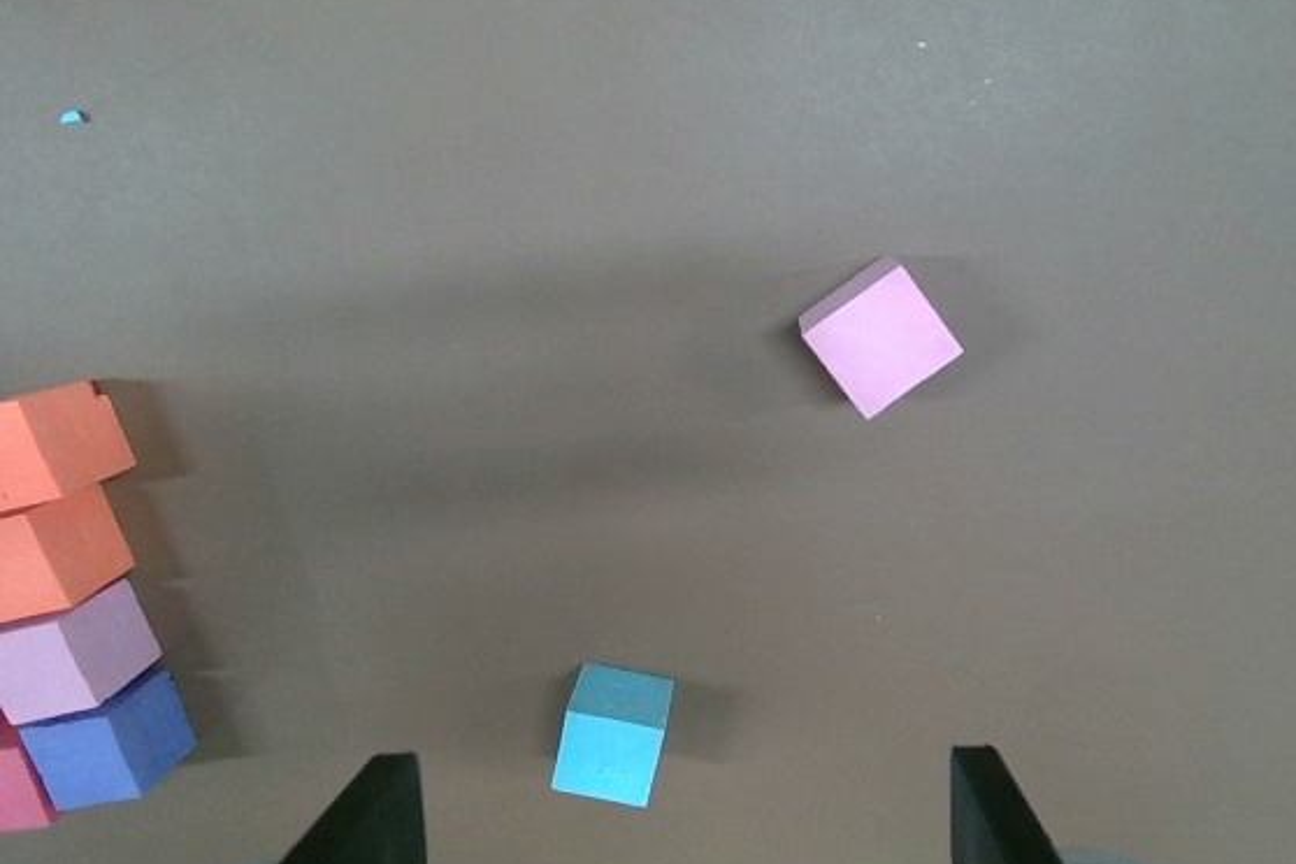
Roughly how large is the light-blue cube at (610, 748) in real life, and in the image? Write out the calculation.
True span: about 7.7 cm
Edges: (600, 797), (626, 672)
Span in pixels = sqrt((626 - 600)^2 + (797 - 672)^2) = 128 px
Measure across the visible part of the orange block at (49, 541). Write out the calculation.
True span: about 6.2 cm
Edges: (38, 506), (71, 605)
Span in pixels = sqrt((71 - 38)^2 + (605 - 506)^2) = 104 px
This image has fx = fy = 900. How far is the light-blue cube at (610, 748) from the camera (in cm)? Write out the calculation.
Depth = focal length * true span / span in pixels = 900 * 7.7 / 128 = 54.1 cm
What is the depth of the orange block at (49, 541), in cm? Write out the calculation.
Depth = focal length * true span / span in pixels = 900 * 6.2 / 104 = 53.7 cm
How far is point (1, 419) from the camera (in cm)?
49.4
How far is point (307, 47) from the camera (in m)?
0.495
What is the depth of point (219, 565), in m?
0.585
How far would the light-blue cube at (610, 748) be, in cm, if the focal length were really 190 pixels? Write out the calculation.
Depth = focal length * true span / span in pixels = 190 * 7.7 / 128 = 11.4 cm
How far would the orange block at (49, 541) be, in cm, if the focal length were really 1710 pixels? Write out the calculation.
Depth = focal length * true span / span in pixels = 1710 * 6.2 / 104 = 101.9 cm
